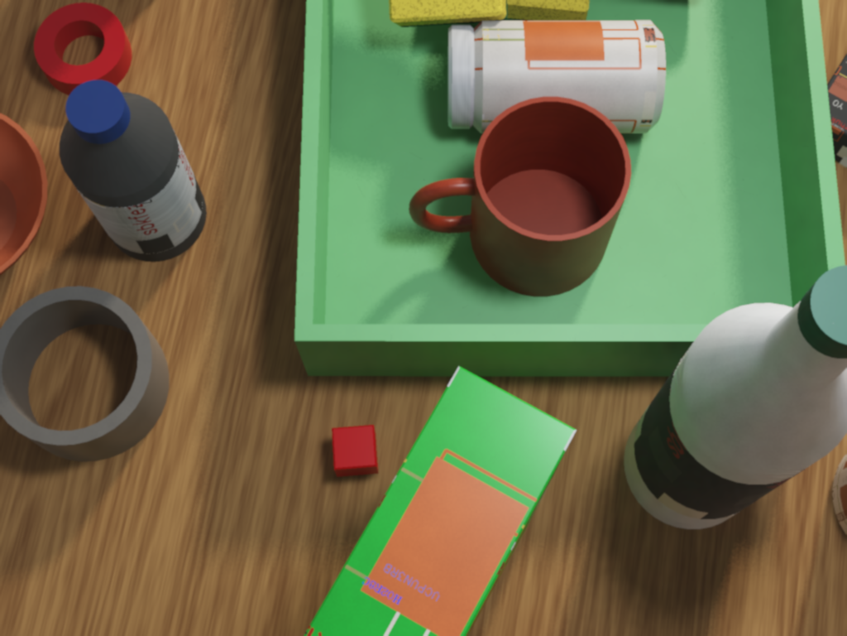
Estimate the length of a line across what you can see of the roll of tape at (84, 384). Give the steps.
Actual size ≈ 9.9 cm
Edge pixels: (84, 286), (84, 460)
Size in pixels = 460 - 286 = 174 px
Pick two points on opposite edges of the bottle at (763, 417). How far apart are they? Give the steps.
Actual size ≈ 7.4 cm
Edge pixels: (705, 326), (799, 472)
Size in pixels = sqrt((799 - 705)^2 + (472 - 326)^2) = 174 px
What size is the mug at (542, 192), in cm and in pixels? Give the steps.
Actual size ≈ 9.3 cm
Edge pixels: (478, 146), (609, 241)
Size in pixels = sqrt((609 - 478)^2 + (241 - 146)^2) = 162 px
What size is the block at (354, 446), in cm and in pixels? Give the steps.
Actual size ≈ 2.7 cm
Edge pixels: (353, 427), (356, 475)
Size in pixels = sqrt((356 - 353)^2 + (475 - 427)^2) = 48 px
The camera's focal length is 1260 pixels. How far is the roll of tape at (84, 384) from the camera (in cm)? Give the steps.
Depth = focal length * actual size / size in pixels = 1260 * 9.9 / 174 = 71.7 cm
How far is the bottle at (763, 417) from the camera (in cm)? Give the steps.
Depth = focal length * actual size / size in pixels = 1260 * 7.4 / 174 = 53.6 cm
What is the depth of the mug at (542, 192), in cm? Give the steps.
Depth = focal length * actual size / size in pixels = 1260 * 9.3 / 162 = 72.3 cm
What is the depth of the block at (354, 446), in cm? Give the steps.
Depth = focal length * actual size / size in pixels = 1260 * 2.7 / 48 = 70.9 cm
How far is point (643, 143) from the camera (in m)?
0.789
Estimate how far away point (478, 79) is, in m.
0.736
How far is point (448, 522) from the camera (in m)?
0.516
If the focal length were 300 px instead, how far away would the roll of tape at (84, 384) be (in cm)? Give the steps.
Depth = focal length * actual size / size in pixels = 300 * 9.9 / 174 = 17.1 cm
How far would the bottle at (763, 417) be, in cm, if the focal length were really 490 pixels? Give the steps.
Depth = focal length * actual size / size in pixels = 490 * 7.4 / 174 = 20.8 cm
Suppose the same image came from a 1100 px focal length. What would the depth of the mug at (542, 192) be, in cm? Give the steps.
Depth = focal length * actual size / size in pixels = 1100 * 9.3 / 162 = 63.1 cm
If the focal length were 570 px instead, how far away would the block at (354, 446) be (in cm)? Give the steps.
Depth = focal length * actual size / size in pixels = 570 * 2.7 / 48 = 32.1 cm
